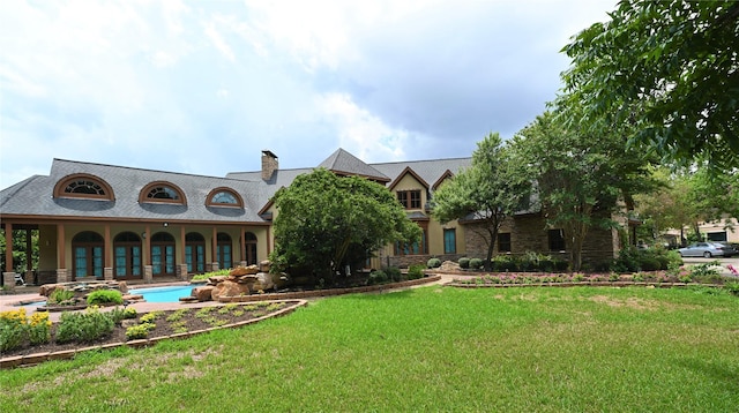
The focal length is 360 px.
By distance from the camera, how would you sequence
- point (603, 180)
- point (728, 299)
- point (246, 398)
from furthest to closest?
point (603, 180)
point (728, 299)
point (246, 398)

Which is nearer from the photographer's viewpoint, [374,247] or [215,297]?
[215,297]

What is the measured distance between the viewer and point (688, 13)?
327 centimetres

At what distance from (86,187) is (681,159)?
2424cm

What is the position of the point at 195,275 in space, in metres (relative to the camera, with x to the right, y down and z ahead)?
(-10.12, 4.00, 21.16)

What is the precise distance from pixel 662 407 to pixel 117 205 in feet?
76.6

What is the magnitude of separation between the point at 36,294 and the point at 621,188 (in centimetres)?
2587

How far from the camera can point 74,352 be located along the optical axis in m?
5.86

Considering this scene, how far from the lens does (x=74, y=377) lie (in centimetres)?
496

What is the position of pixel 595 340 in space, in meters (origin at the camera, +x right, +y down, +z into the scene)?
(3.82, 2.27, 6.14)

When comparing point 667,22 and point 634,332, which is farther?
point 634,332

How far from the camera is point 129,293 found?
51.2ft

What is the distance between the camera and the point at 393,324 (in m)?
7.56

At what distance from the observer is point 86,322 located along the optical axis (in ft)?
21.9

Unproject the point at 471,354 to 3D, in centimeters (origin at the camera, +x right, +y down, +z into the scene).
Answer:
(155, 225, 552)

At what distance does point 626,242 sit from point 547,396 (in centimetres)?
2071

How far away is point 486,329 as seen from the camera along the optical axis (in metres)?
7.06

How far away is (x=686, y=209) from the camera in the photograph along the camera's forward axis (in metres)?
29.9

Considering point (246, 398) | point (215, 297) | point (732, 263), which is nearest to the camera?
point (246, 398)

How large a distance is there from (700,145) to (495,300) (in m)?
7.76

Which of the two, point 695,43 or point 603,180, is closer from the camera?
point 695,43

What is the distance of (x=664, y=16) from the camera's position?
3398 millimetres

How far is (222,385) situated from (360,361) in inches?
74.1
